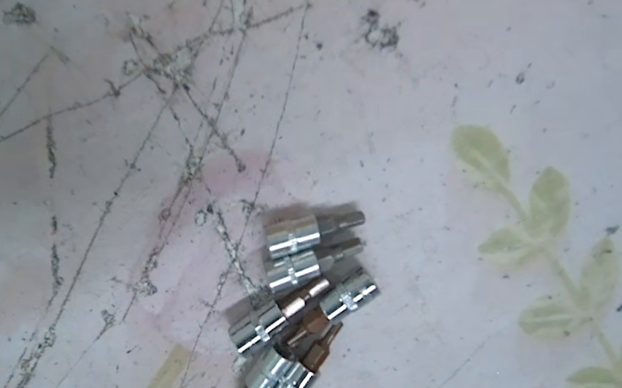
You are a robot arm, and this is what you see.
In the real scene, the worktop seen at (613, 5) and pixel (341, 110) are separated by 3.5 inches, point to point.
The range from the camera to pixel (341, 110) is 6.5 inches.
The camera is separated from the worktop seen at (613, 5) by 6.8 inches.
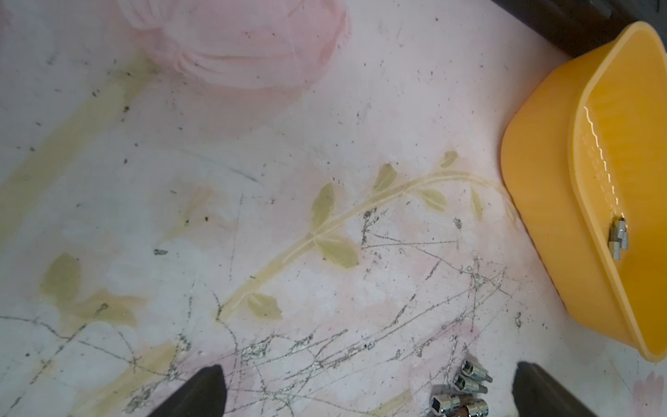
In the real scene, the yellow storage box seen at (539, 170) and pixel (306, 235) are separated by 6.4 inches, point to point.
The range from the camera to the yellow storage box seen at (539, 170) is 7.8 inches.
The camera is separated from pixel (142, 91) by 5.7 inches.
